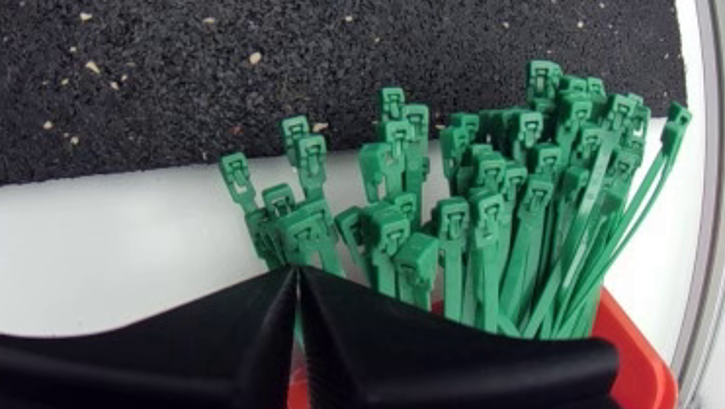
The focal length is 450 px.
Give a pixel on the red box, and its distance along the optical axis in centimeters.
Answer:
(632, 361), 15.8 centimeters

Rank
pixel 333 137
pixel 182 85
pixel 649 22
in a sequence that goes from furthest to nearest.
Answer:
pixel 649 22 > pixel 333 137 > pixel 182 85

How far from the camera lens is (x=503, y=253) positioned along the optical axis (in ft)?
0.427

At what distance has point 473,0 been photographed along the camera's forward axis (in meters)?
0.195

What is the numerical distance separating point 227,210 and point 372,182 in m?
0.085

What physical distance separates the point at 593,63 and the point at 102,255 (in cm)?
28.0

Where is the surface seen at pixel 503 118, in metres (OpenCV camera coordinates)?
(0.043, -0.025, 0.127)

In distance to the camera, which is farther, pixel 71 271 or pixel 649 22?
pixel 649 22

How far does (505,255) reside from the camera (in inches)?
5.19

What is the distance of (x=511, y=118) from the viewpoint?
0.408 ft

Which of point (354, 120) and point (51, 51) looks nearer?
point (51, 51)

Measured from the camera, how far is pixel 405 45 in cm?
18.6

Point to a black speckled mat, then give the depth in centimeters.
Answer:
[204,4], 15.1 centimeters

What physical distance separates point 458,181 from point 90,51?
0.139 metres

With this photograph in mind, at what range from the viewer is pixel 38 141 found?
137 mm

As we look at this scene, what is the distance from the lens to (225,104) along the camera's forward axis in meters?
0.162

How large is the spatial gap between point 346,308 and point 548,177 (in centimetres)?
7.7

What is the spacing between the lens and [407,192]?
0.400ft

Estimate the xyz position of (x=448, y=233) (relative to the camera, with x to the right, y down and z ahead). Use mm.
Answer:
(23, 8, 115)
